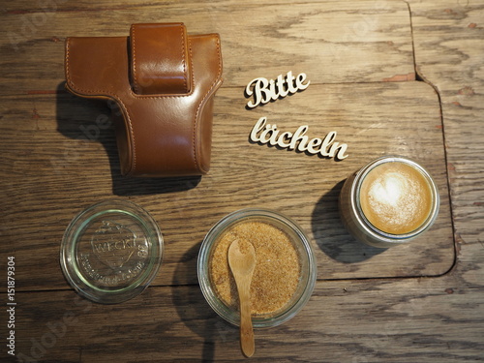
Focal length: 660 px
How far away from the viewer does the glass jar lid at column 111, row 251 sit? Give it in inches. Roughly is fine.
22 in.
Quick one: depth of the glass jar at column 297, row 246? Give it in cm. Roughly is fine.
53 cm.
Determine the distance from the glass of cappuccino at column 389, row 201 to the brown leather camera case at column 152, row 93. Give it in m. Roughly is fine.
0.21 m.
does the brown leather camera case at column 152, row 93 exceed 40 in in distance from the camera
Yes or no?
No.
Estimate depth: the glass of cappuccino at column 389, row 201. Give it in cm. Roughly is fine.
53 cm.
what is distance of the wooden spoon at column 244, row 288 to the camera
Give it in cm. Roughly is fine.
52 cm.
